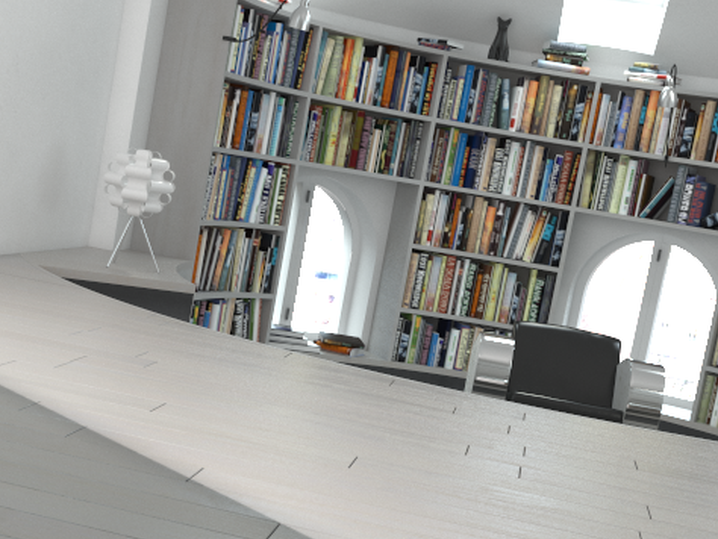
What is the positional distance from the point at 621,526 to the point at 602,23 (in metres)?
6.10

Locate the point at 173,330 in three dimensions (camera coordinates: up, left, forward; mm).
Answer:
(-195, 590, 4232)

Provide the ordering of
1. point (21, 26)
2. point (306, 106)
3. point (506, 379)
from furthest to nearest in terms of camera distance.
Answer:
point (306, 106) > point (506, 379) > point (21, 26)

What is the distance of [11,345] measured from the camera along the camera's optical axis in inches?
135

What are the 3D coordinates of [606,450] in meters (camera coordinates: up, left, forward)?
(-0.47, -0.63, 3.51)

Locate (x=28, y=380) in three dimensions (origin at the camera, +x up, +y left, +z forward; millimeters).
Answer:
(-255, 761, 3029)

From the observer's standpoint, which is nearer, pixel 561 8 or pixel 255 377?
pixel 255 377

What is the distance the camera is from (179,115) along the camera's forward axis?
677 centimetres

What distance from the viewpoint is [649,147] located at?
8.22m

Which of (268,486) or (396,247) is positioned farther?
(396,247)

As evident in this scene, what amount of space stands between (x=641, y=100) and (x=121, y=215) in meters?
3.31

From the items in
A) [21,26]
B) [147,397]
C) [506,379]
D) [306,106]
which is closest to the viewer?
[147,397]

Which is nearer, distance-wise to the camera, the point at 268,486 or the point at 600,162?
the point at 268,486

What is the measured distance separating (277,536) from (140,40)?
4.70m

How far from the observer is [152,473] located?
7.90ft

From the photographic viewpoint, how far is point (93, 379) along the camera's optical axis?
3.19 m

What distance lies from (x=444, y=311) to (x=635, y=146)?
149 centimetres

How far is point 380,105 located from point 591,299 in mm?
24315

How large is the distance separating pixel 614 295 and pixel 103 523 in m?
30.4

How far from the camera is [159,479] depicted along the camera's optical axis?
2.38 m

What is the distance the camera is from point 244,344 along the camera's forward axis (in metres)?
4.22

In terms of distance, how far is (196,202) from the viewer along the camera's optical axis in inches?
267

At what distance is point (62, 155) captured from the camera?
603cm
